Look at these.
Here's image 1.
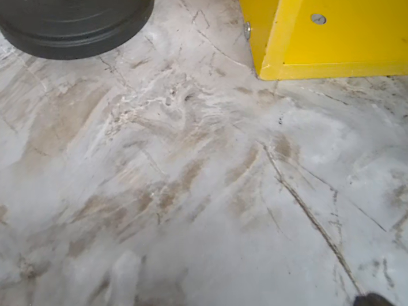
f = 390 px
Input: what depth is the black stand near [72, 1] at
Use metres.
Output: 0.234 m or so.
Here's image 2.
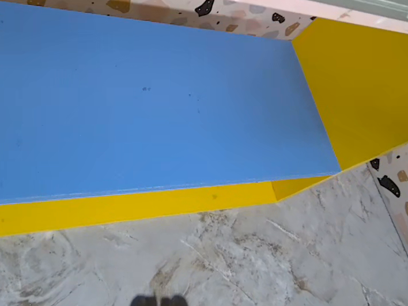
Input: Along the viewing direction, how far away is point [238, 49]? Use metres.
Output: The camera is 0.535 m from point [238, 49].
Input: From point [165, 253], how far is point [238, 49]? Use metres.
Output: Around 0.275 m, point to point.
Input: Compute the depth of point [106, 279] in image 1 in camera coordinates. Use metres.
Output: About 0.174 m.
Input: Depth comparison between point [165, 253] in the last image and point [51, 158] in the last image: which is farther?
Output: point [165, 253] in the last image
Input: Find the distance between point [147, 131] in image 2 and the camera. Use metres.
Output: Around 0.414 m.
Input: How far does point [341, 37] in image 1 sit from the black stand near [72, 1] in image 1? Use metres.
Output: Around 0.171 m, point to point.
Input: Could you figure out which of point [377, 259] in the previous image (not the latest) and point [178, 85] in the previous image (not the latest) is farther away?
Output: Point [178, 85] in the previous image (not the latest) is further away.
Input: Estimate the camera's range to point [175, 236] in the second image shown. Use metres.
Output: 0.551 m from the camera.
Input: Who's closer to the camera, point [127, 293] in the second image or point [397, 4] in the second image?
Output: The closer one is point [397, 4] in the second image.
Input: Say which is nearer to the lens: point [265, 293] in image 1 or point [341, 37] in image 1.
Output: point [265, 293] in image 1
